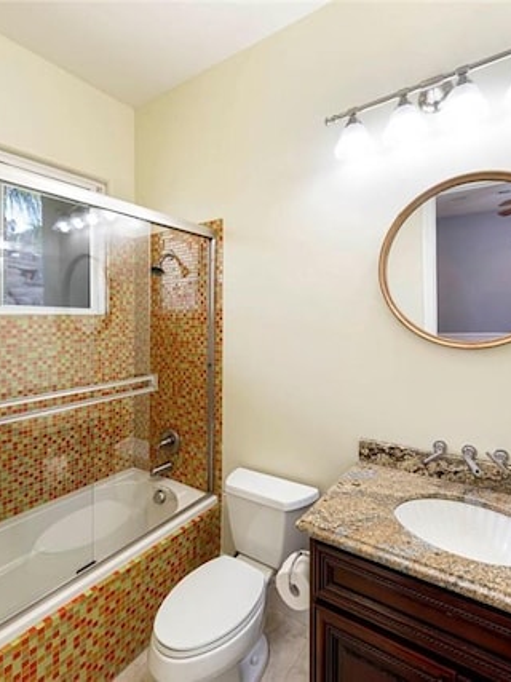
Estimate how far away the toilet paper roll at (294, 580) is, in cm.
135.4
